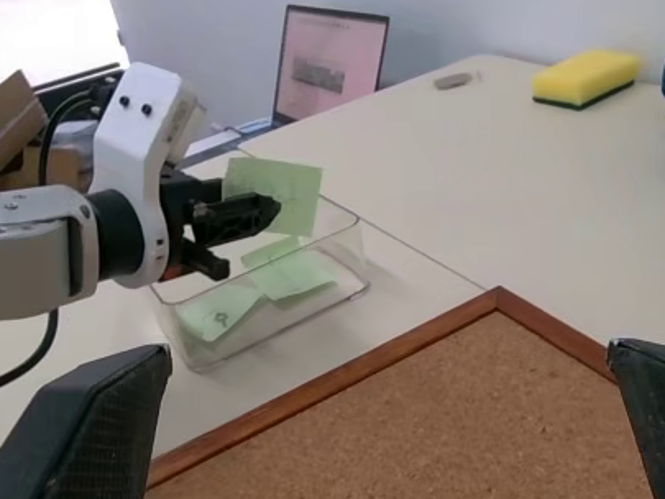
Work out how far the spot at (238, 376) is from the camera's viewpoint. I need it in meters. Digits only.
0.405
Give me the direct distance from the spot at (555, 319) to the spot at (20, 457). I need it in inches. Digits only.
14.0
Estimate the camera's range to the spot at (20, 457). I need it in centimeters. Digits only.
6.4
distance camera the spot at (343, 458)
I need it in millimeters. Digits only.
316
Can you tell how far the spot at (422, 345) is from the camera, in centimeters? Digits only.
38.3
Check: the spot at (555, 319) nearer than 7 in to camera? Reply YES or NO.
NO
